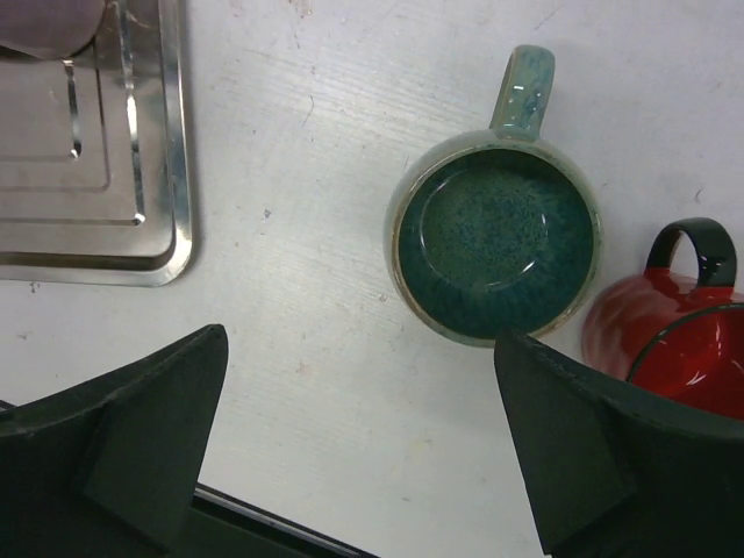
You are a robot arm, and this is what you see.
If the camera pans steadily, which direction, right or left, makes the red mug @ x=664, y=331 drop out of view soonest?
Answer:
left
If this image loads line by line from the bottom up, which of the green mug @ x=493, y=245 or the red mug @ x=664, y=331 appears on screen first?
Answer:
the red mug
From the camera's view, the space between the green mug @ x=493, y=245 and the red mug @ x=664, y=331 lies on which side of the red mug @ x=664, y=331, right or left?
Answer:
left
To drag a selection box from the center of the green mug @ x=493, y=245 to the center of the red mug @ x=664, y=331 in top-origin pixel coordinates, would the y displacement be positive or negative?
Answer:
positive
